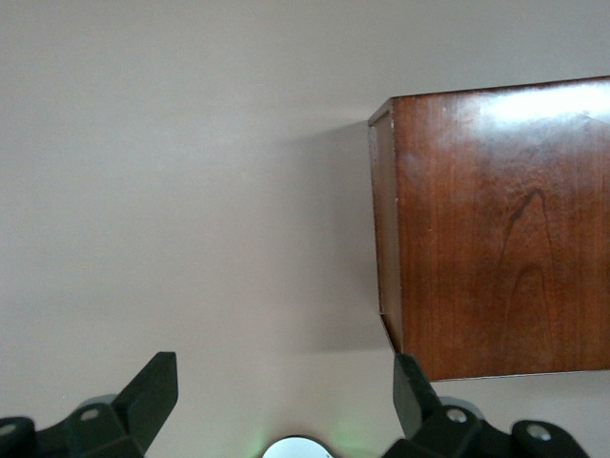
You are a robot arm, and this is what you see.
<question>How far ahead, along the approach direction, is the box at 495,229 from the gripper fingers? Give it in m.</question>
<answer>Still 0.263 m.</answer>
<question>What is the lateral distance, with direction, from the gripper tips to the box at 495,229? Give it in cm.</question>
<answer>Probably 22.5 cm to the right.</answer>
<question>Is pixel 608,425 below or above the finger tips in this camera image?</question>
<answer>In the camera image, pixel 608,425 is below the finger tips.</answer>
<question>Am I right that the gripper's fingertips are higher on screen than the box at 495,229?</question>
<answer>No.</answer>
